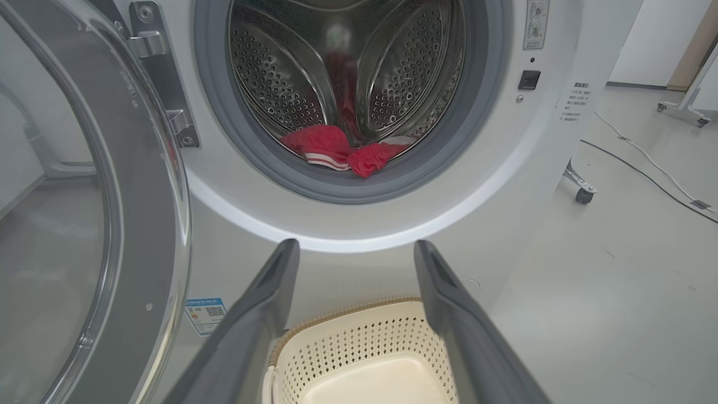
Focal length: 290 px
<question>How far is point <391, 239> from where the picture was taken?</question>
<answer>16.8 in</answer>
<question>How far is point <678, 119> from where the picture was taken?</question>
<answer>73.9 in</answer>
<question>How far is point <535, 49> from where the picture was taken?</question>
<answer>11.8 in</answer>
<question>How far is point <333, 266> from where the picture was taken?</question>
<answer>17.6 in</answer>
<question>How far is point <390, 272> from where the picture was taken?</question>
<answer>18.6 in</answer>
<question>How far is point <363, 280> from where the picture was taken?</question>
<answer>18.9 in</answer>
